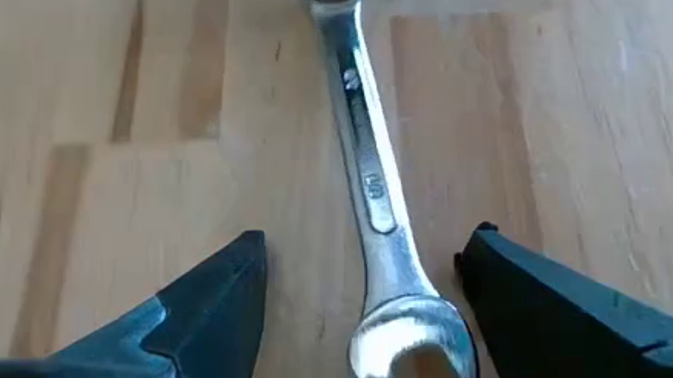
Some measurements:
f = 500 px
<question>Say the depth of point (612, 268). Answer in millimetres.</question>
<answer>Roughly 107 millimetres.</answer>
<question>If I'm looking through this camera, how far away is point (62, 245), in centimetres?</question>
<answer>Roughly 11.4 centimetres.</answer>
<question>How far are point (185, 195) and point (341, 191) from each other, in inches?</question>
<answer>Roughly 1.5 inches.</answer>
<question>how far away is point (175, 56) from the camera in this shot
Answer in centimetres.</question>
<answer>Roughly 12.9 centimetres.</answer>
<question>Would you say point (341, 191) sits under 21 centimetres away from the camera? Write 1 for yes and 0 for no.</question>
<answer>1</answer>
